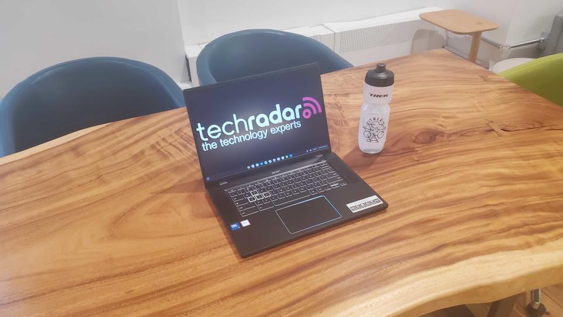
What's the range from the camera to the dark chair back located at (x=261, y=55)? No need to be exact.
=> Somewhere near 85 inches.
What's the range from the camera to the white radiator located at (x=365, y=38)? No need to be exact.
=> Somewhere near 141 inches.
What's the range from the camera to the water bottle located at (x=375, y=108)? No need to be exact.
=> Somewhere near 56 inches.
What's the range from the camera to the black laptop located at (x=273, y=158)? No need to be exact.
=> Somewhere near 54 inches.
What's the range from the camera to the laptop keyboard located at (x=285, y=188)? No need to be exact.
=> Somewhere near 52 inches.
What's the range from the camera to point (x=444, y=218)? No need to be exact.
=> Somewhere near 49 inches.
